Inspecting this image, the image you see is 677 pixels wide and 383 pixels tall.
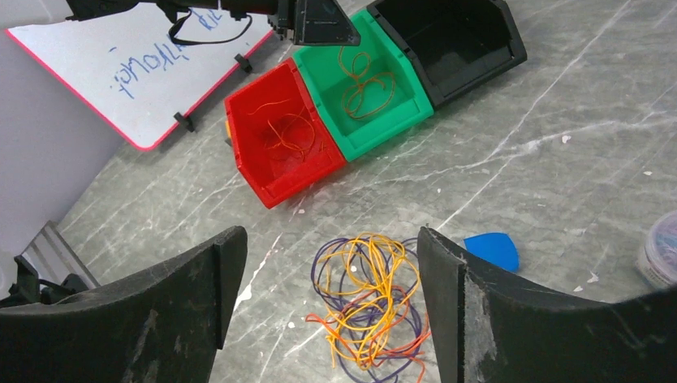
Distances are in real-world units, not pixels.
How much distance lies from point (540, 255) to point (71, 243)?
0.766 meters

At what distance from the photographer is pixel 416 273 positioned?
36.7 cm

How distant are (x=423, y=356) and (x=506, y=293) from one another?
0.955 feet

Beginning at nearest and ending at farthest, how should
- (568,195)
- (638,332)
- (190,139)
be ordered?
(638,332)
(568,195)
(190,139)

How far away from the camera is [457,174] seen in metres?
0.398

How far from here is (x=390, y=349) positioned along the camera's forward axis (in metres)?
0.343

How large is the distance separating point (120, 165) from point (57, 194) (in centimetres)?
14.0

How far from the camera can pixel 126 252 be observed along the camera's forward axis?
22.81 inches

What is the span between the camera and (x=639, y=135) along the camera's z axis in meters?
0.336

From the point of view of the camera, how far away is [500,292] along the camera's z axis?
75mm

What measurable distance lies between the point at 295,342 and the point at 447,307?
323 millimetres

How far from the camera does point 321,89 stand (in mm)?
547

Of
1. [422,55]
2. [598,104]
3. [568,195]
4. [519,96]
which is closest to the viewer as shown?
[568,195]

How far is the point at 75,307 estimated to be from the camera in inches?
2.54

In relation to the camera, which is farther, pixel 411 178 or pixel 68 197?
pixel 68 197

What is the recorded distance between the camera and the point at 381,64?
51.9cm

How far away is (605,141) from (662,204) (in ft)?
0.254

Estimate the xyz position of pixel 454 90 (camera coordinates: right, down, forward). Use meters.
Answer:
(0.137, -0.119, 0.412)

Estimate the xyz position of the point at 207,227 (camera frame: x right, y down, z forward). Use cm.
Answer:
(-19.5, 5.4, 52.7)

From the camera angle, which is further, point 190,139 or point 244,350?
point 190,139

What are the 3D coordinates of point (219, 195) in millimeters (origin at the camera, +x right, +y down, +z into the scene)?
(-183, 7, 547)

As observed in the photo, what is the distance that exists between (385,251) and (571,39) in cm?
34.1

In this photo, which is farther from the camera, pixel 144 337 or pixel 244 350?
pixel 244 350
